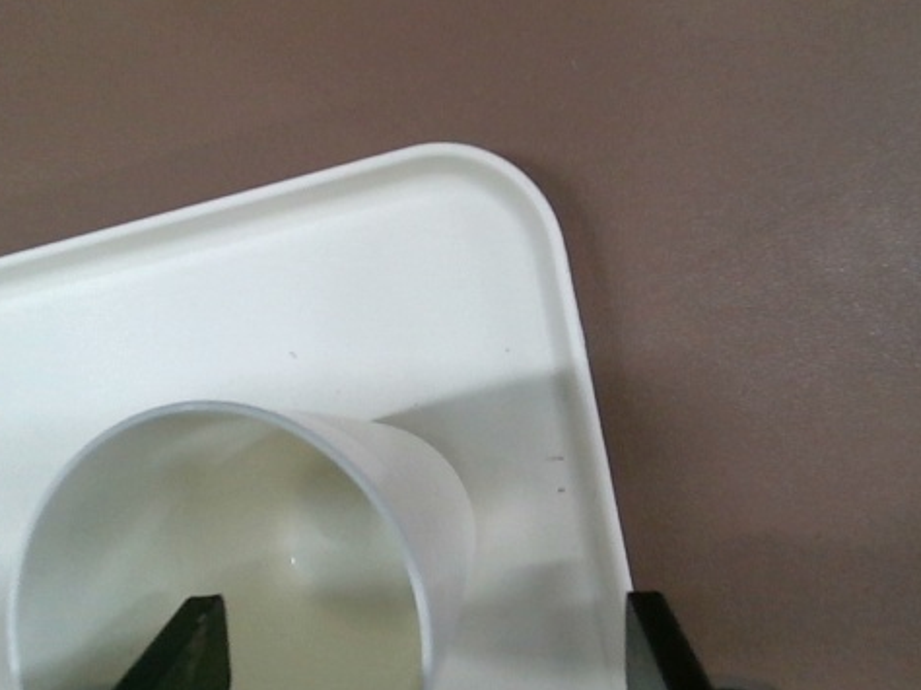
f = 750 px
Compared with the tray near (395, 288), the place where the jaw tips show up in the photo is lower.
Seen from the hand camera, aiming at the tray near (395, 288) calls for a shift up.
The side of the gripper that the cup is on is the left.
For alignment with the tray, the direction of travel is left.
